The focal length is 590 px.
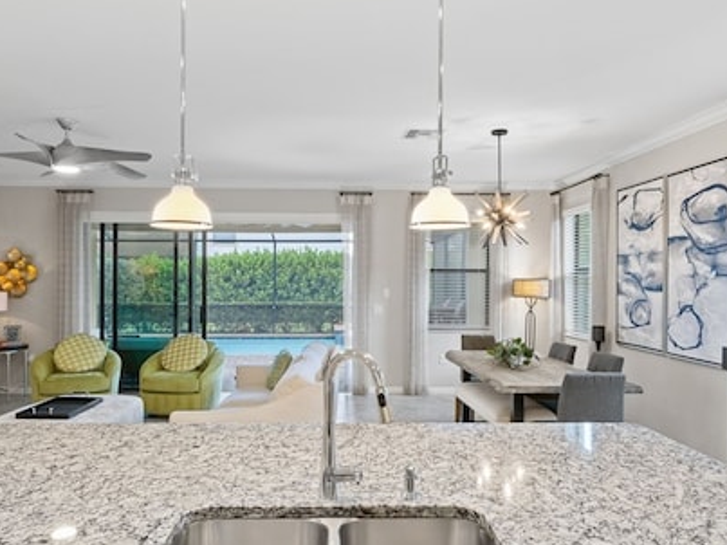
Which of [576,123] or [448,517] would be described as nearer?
[448,517]

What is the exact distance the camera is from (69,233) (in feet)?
23.2

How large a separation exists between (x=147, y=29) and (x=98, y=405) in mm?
2811

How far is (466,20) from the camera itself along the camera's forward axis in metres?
2.95

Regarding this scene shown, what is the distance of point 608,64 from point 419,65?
3.58 feet

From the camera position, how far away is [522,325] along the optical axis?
754 cm

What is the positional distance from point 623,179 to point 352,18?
153 inches

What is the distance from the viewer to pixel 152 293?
7.57 metres

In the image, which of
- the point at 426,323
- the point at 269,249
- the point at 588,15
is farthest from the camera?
the point at 269,249

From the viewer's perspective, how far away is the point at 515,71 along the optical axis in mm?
3635

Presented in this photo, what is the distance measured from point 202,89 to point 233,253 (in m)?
5.06

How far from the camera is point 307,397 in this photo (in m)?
3.23

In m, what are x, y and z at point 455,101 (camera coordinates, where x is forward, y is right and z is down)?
(4.20, 0.63, -1.18)

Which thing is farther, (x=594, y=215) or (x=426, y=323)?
(x=426, y=323)

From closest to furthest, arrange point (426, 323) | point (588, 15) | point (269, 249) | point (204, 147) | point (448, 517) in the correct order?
point (448, 517) → point (588, 15) → point (204, 147) → point (426, 323) → point (269, 249)

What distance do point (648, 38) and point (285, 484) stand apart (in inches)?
117

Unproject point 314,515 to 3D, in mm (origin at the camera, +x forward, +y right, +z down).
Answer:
(1293, -109, 536)

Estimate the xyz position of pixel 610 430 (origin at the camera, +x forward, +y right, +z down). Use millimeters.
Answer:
(2021, 825, 531)

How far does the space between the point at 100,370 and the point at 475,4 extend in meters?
5.12

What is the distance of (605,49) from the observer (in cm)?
333

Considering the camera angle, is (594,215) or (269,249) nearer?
(594,215)

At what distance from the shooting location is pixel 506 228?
18.7 ft

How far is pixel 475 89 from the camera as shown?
155 inches
